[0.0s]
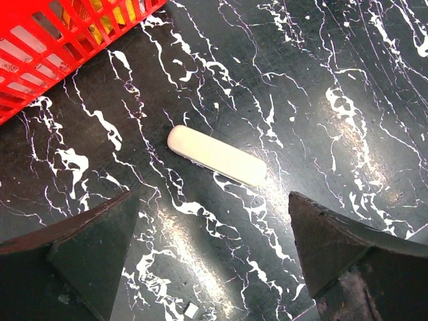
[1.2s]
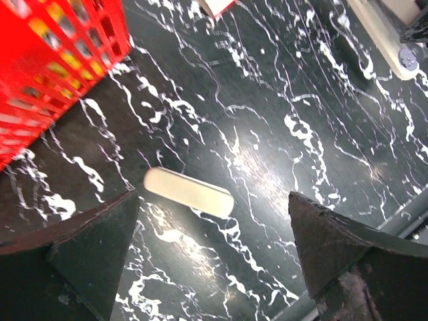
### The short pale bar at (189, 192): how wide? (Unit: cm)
3

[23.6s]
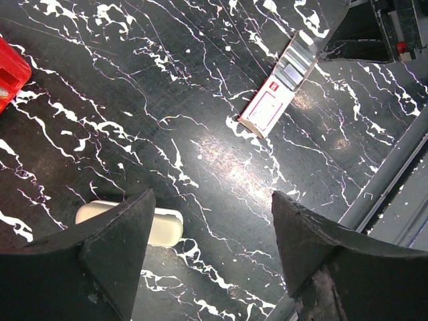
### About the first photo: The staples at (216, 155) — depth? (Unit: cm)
25

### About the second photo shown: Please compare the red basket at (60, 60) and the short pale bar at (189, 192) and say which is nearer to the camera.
red basket

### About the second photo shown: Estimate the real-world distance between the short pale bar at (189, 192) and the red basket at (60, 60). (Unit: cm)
17

